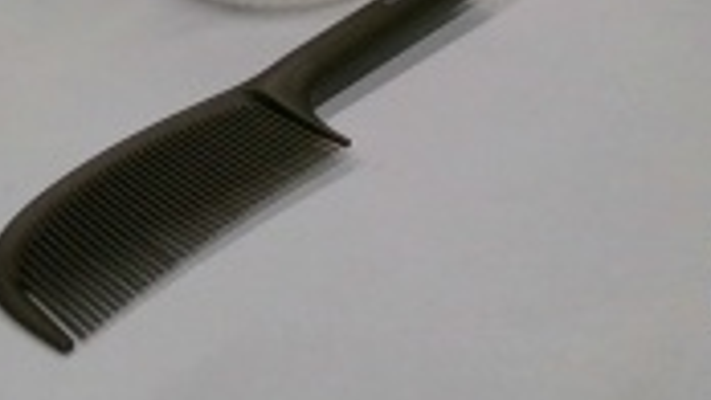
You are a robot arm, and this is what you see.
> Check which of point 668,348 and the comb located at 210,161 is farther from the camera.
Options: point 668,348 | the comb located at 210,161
the comb located at 210,161
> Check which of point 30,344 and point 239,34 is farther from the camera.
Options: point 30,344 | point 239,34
point 239,34
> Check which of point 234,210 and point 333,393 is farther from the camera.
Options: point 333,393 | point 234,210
point 234,210
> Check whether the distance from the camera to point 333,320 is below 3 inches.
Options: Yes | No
No
